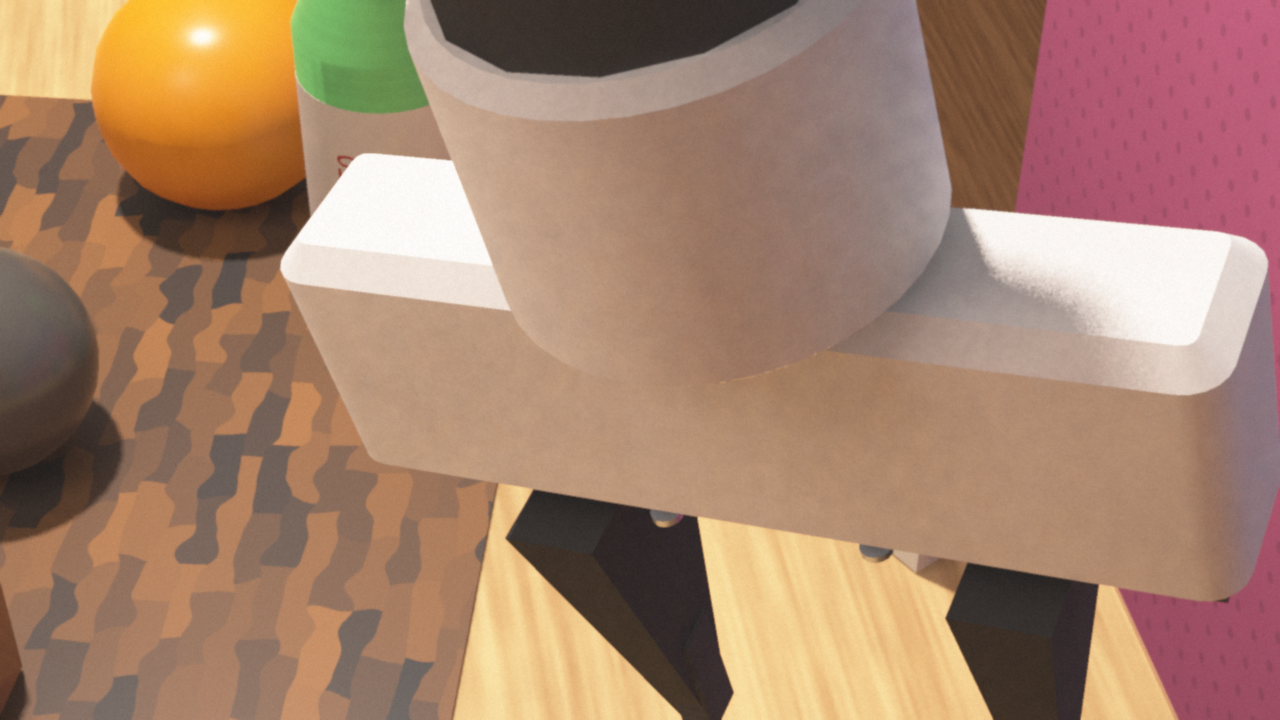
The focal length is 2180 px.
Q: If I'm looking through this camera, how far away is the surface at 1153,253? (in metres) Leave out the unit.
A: 0.275
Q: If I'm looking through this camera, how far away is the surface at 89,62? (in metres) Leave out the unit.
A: 0.810
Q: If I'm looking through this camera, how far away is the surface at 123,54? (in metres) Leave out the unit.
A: 0.695
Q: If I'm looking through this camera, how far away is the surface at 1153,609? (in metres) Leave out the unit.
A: 1.026
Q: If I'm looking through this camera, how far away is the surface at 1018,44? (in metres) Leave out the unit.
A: 2.134
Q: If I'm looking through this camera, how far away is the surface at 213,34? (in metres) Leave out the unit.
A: 0.689
